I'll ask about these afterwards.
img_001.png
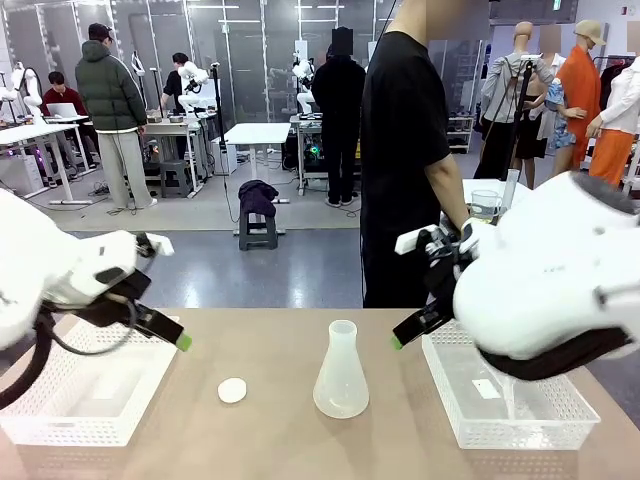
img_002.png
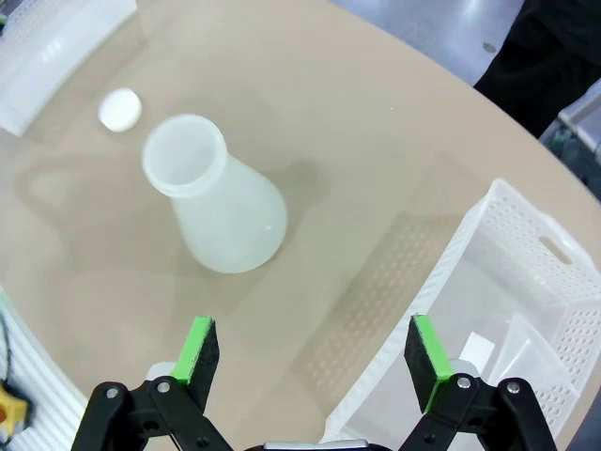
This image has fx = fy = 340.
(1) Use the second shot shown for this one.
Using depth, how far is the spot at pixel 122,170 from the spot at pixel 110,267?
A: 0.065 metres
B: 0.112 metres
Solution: B
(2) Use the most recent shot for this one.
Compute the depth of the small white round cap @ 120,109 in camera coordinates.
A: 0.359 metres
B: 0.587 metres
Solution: A
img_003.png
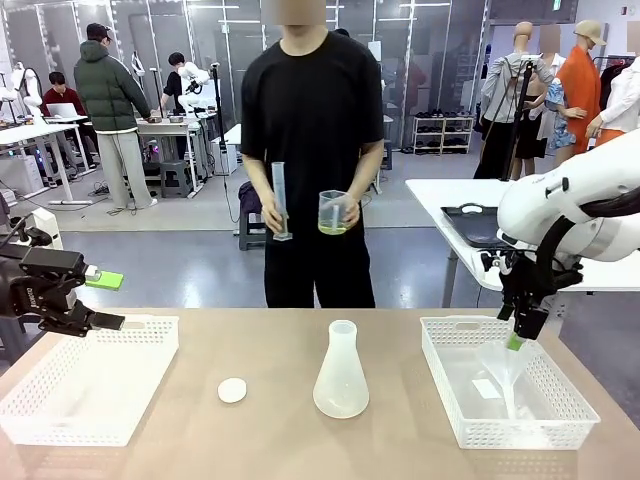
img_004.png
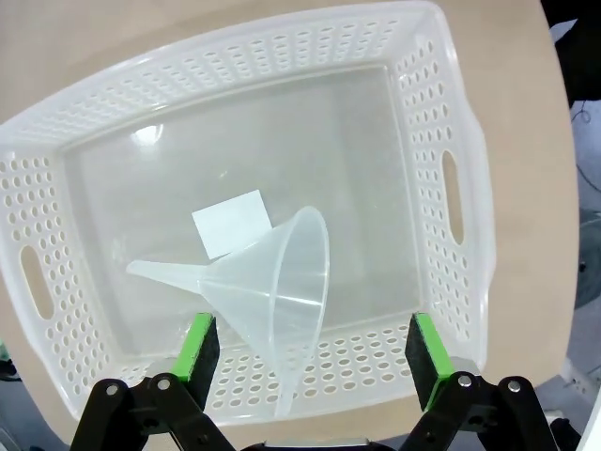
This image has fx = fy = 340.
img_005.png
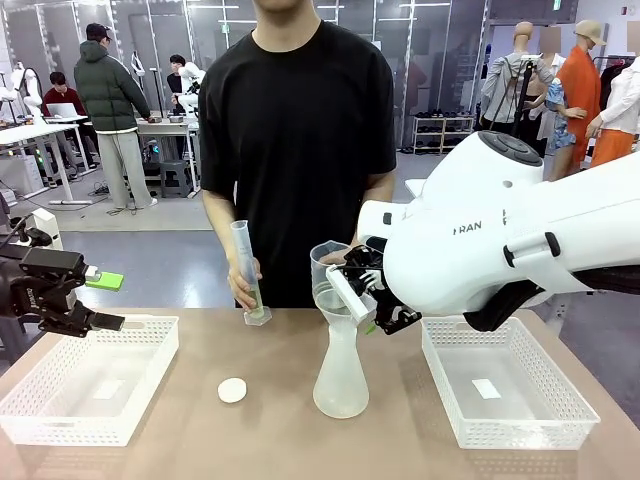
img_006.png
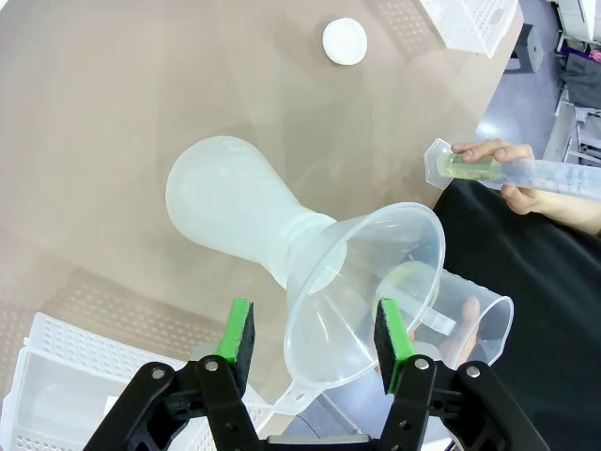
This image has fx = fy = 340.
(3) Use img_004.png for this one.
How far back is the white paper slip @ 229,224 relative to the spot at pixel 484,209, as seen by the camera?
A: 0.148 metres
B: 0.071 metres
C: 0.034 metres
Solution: B
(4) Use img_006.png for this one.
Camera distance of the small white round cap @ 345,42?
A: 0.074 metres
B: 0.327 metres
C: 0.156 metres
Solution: B
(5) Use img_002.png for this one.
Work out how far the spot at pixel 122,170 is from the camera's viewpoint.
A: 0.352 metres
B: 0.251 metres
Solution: A
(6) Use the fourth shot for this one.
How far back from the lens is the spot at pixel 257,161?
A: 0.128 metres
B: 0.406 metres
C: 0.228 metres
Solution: C
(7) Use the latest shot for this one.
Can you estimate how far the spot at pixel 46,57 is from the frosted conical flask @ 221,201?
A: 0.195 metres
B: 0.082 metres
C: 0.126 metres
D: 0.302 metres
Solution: A
